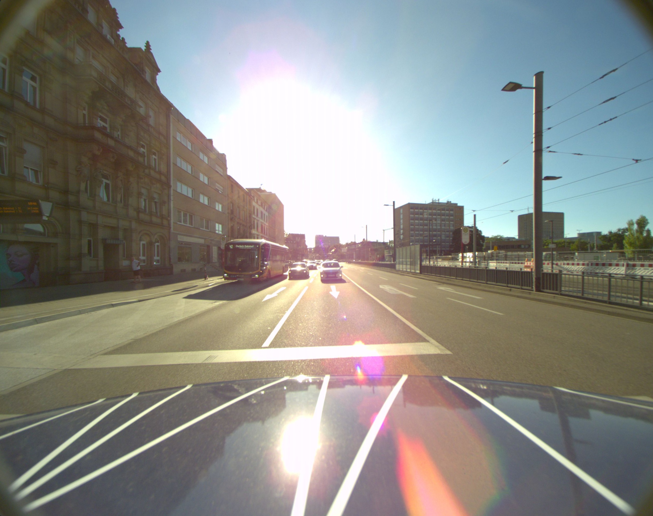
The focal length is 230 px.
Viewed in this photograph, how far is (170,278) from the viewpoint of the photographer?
20108mm

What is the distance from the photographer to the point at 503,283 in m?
11.0

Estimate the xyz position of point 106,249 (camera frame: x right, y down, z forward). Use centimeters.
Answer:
(-1641, -85, 1704)

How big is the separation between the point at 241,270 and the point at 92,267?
9784 millimetres

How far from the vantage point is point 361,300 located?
9825 mm

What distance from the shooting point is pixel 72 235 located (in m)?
14.0

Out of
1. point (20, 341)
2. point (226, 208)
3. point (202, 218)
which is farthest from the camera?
point (226, 208)

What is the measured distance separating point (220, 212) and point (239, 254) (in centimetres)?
2205

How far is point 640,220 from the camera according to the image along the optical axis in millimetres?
35304

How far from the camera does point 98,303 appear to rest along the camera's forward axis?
9.13 meters

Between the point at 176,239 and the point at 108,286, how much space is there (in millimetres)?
10761

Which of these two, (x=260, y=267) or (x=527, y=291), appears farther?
(x=260, y=267)

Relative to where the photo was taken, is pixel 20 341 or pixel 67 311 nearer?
pixel 20 341

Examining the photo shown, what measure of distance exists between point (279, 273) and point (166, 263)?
11.4 m

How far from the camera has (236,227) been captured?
39859mm

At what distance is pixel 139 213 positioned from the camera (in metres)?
19.3

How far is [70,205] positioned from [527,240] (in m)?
107

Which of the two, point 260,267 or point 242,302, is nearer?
point 242,302

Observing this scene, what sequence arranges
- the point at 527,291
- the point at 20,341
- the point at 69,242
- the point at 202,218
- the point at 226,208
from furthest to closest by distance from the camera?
the point at 226,208 > the point at 202,218 > the point at 69,242 > the point at 527,291 > the point at 20,341

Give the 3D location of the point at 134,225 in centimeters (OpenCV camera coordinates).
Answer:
(-1561, -285, 1851)

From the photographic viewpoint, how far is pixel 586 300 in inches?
335

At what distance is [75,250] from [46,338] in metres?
13.2

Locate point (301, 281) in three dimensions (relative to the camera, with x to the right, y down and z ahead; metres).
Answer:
(-2.12, 1.68, 18.61)
